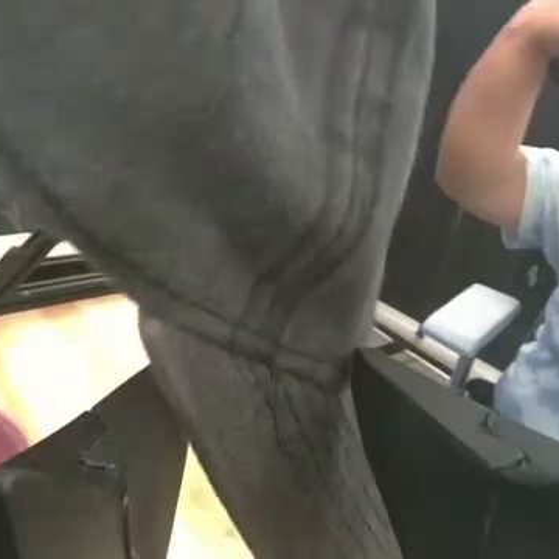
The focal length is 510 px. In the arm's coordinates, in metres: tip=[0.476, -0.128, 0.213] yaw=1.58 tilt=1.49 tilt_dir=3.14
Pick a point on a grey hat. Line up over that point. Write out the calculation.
Grey hat: at (264, 420)
Going straight down, the gripper lands at: (276, 371)
Offset right in the image ≈ -0.002 m
Offset up in the image ≈ -0.011 m
Image right, in the arm's axes = (cos(yaw), sin(yaw)) = (cos(1.58), sin(1.58)) = (-0.009, 1.000)
Image up, in the arm's axes = (-sin(yaw), cos(yaw)) = (-1.000, -0.009)
Move = offset right × image right + offset up × image up = -0.002 × (-0.009, 1.000) + (-0.011) × (-1.000, -0.009) = (0.011, -0.002) m
Target = tip + move = (0.476, -0.128) + (0.011, -0.002) = (0.487, -0.130) m
Distance to move = √(0.011² + (-0.002)²) = 0.011 m
Lined up before the move (within 0.02 m)? 0.011 < 0.02, so yes
